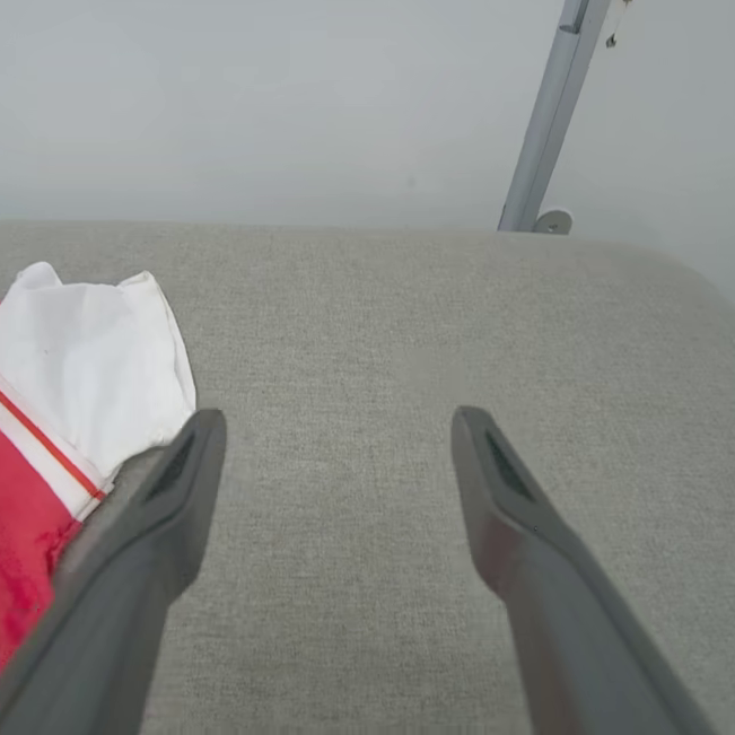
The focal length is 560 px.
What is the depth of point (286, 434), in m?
0.273
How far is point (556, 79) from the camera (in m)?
0.520
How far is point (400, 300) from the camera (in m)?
0.353
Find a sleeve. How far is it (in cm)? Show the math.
Pixel: (82, 349)
Edges: (6, 432), (165, 300)
Apparent span = √((165 − 6)² + (432 − 300)²) = 207 px
Physical span ≈ 10.6 cm
Distance = focal length × physical span ÷ apparent span = 560 × 10.6 ÷ 207 = 28.7 cm
